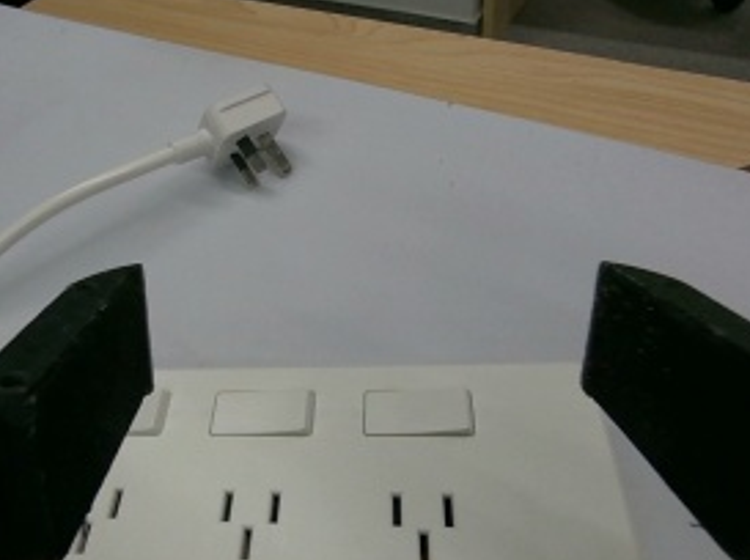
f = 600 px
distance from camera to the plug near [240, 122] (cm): 25.7
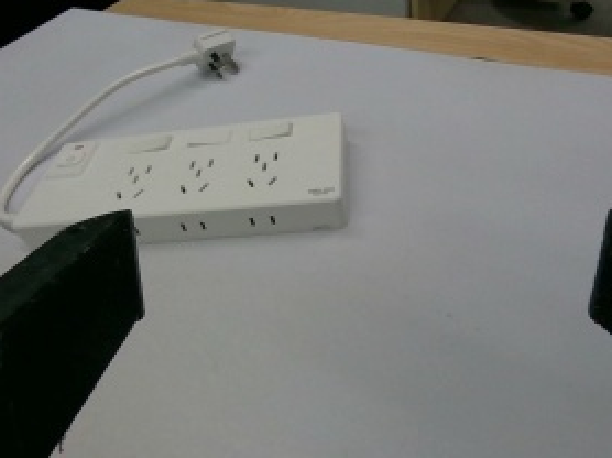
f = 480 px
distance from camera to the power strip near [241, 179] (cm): 29.7
